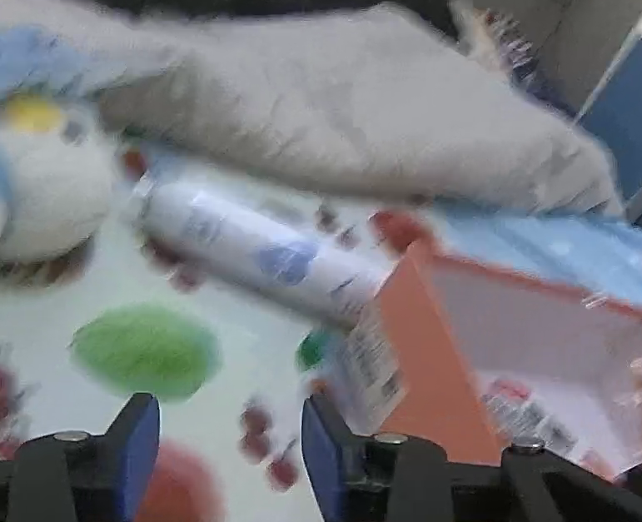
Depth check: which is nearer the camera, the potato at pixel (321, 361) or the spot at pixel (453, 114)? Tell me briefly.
There isn't a potato in this view.

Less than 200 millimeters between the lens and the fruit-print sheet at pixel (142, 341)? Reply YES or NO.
NO.

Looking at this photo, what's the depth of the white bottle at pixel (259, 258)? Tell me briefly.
Roughly 501 millimeters.

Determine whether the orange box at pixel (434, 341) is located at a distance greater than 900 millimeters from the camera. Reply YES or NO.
NO.

